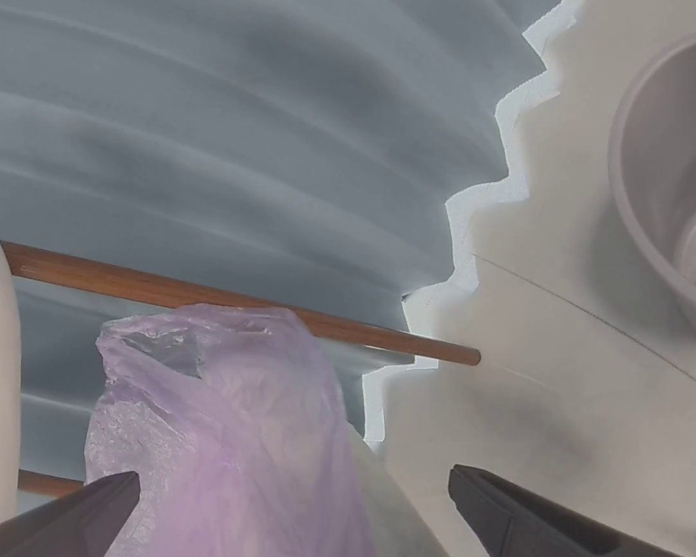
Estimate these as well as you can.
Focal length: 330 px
**Question:** Need depth of the point at (x=80, y=307) from the camera. (Unit: metres)
**Answer:** 0.403 m

**Question:** Need depth of the point at (x=349, y=96) from the camera. (Unit: metres)
**Answer:** 0.443 m

**Question:** Need depth of the point at (x=353, y=384) from the camera. (Unit: metres)
**Answer:** 0.670 m

**Question:** Need depth of the point at (x=431, y=162) from the camera. (Unit: metres)
**Answer:** 0.555 m

**Question:** Need depth of the point at (x=422, y=288) from the camera. (Unit: metres)
**Answer:** 0.639 m

**Question:** Need depth of the point at (x=534, y=363) from the camera. (Unit: metres)
**Answer:** 0.453 m

